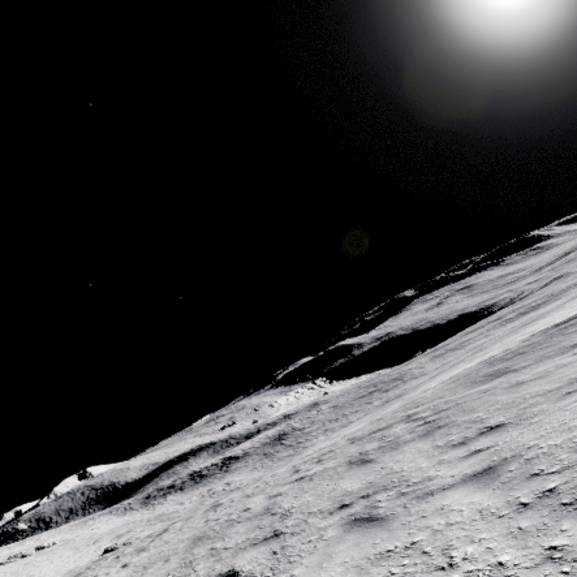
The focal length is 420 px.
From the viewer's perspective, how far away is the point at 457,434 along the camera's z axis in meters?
7.39

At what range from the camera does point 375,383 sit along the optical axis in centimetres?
6740

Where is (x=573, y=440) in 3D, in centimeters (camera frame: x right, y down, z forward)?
(296, 160, 401)

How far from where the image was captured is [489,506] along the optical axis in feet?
12.2

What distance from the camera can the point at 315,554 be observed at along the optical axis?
16.0 feet

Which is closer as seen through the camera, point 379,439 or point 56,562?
point 379,439

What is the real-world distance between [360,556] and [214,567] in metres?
3.84

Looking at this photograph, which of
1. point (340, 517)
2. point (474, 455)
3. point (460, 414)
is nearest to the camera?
point (474, 455)

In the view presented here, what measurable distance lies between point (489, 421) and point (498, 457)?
8.10ft

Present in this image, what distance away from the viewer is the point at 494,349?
2387 cm

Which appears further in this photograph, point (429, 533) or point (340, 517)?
point (340, 517)

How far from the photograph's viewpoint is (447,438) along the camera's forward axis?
7500mm

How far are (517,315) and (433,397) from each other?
53.4 meters

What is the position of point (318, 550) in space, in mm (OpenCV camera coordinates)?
(389, 3300, 4964)

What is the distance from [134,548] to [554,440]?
567 inches

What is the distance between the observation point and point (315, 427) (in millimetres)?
54087

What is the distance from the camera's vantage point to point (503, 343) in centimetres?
2507

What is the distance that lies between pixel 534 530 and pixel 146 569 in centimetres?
892

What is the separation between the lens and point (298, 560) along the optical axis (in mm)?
4935

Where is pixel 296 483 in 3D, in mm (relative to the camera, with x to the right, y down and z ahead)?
(234, 5012, 10210)

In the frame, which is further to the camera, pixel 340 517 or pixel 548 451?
pixel 340 517

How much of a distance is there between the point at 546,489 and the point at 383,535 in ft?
5.96

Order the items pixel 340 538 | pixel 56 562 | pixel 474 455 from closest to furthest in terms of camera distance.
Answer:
pixel 340 538, pixel 474 455, pixel 56 562
